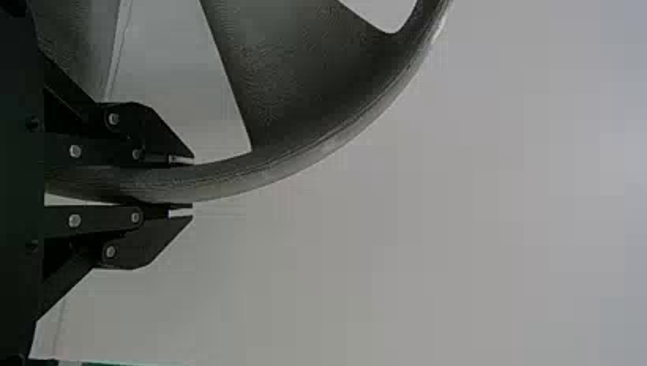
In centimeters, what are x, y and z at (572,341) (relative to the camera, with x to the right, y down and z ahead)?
(27.8, 17.7, 36.9)

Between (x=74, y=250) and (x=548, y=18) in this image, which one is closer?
(x=74, y=250)

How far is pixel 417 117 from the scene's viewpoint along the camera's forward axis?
0.379 metres

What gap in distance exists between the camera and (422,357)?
0.347 metres

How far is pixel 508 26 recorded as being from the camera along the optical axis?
410 mm

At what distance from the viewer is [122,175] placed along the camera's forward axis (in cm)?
11.7

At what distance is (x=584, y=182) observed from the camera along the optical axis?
0.396 metres

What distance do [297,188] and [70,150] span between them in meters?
0.257

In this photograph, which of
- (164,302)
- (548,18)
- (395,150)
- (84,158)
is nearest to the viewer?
(84,158)

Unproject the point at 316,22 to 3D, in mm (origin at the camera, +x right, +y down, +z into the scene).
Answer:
(-3, -75, 160)

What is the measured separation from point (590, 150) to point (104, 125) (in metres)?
0.492

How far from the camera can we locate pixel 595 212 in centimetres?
39.3

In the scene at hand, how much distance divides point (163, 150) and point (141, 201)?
21 mm

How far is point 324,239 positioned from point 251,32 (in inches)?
9.27

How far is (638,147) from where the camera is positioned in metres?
0.413

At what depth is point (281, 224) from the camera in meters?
0.346

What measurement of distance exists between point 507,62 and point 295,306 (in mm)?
371

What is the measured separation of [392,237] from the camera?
1.176 ft

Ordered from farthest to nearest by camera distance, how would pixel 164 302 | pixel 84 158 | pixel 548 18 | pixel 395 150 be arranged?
pixel 548 18 → pixel 395 150 → pixel 164 302 → pixel 84 158

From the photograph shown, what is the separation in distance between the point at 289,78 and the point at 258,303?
0.816 ft

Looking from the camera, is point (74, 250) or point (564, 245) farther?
point (564, 245)

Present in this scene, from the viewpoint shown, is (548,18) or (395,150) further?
(548,18)

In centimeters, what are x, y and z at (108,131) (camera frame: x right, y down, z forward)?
(-7.3, -1.7, 11.6)
